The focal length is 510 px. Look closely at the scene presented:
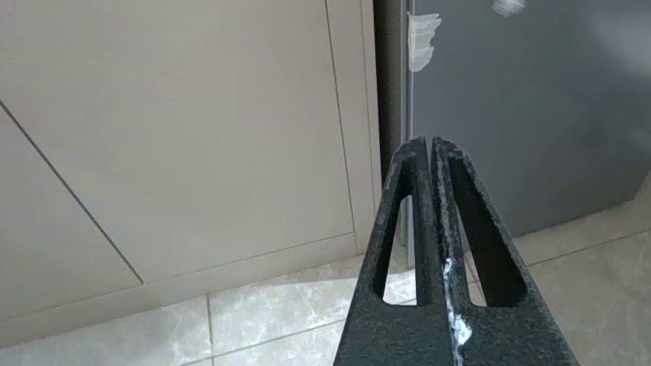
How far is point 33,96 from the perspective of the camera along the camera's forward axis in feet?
2.325

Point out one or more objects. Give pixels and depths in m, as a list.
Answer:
- floor tiles (236, 339): 1.124 m

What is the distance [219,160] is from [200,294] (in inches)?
17.24

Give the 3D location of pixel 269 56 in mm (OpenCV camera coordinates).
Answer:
(-80, -186, 746)

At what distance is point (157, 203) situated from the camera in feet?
3.018

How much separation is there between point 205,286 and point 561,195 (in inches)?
32.53

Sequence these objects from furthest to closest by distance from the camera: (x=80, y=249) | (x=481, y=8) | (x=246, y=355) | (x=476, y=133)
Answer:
(x=246, y=355) → (x=80, y=249) → (x=476, y=133) → (x=481, y=8)

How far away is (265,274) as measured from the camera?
3.887 ft

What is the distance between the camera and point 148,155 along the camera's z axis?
0.831m

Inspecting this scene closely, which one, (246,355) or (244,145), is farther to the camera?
(246,355)

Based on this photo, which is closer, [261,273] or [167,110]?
[167,110]

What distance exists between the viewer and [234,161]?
89.0cm

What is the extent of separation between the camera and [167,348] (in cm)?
112.8

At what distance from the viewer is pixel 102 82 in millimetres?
716

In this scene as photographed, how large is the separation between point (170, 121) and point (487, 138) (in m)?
0.527

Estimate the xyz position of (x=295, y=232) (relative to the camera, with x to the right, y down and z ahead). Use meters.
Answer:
(-0.060, 0.105, 1.090)

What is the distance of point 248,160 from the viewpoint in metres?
0.895

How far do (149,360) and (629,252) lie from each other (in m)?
1.114
